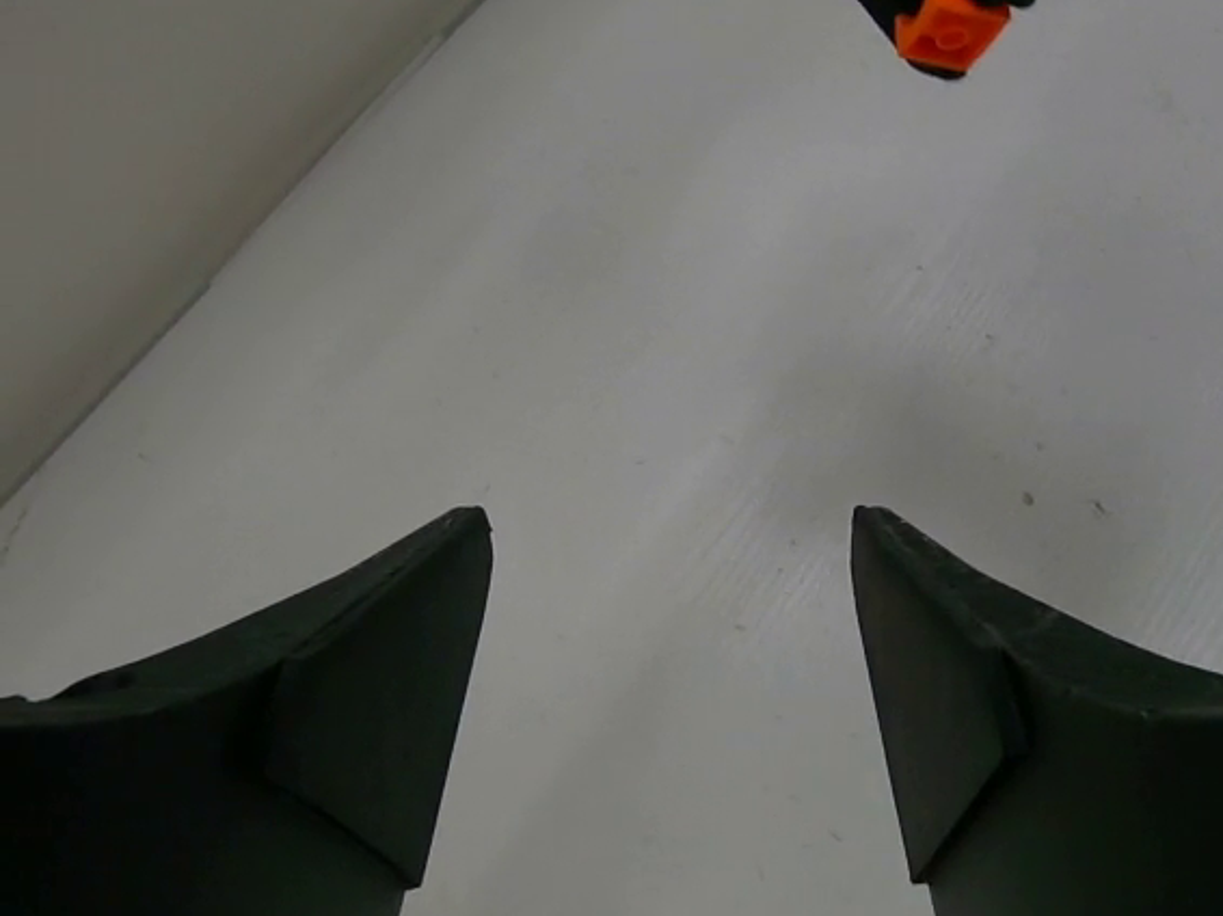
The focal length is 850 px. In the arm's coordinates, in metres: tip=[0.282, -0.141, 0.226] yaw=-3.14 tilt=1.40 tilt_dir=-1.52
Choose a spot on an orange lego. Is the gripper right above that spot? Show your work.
Orange lego: pixel (953, 31)
Where the gripper would land: (840, 727)
Offset right in the image ≈ 0.063 m
Offset up in the image ≈ 0.083 m
Image right, in the arm's axes = (cos(yaw), sin(yaw)) = (cos(-3.14), sin(-3.14)) = (-1.000, -0.002)
Image up, in the arm's axes = (-sin(yaw), cos(yaw)) = (0.002, -1.000)
Move = offset right * image right + offset up * image up = 0.063 * (-1.000, -0.002) + 0.083 * (0.002, -1.000) = (-0.063, -0.083) m
Goal = tip + move = (0.282, -0.141) + (-0.063, -0.083) = (0.219, -0.224) m
Distance to move = sqrt((-0.063)^2 + (-0.083)^2) = 0.104 m
Lined up (within 0.02 m)? 0.104 >= 0.02, so no
